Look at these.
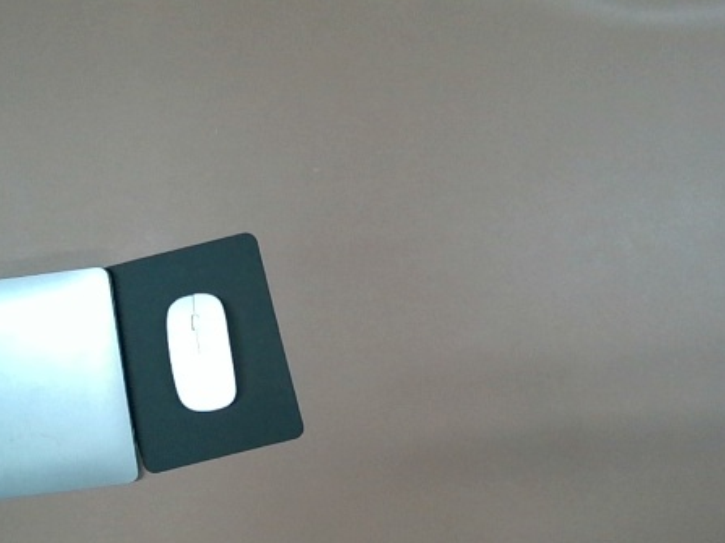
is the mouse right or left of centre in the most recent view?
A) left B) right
A) left
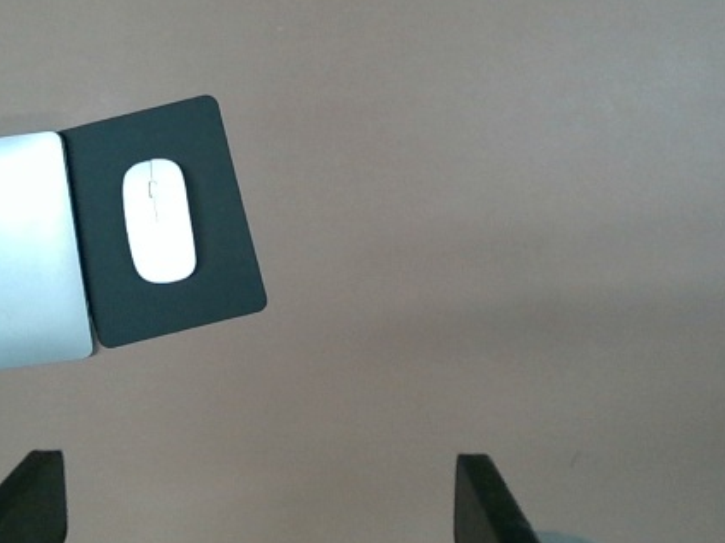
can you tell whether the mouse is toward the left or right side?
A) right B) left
B) left
